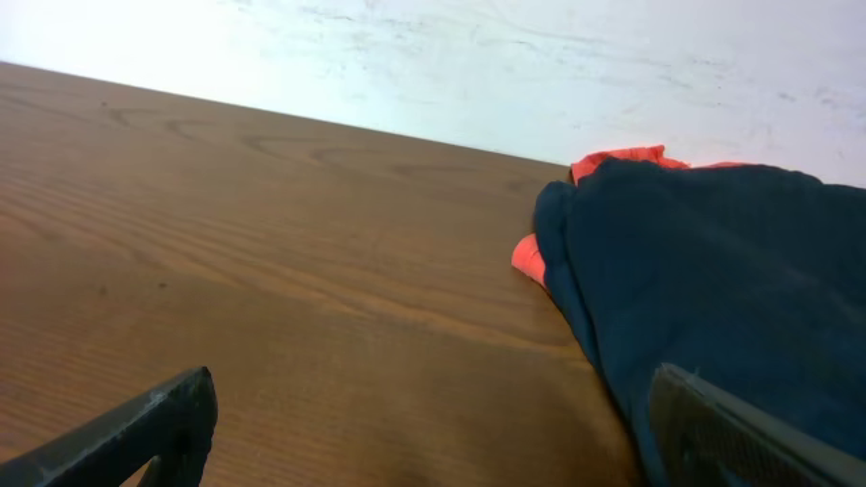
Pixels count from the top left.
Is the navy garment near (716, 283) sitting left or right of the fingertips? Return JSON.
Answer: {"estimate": "right"}
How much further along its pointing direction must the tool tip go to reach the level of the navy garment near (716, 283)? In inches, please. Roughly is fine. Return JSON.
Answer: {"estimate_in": 8}
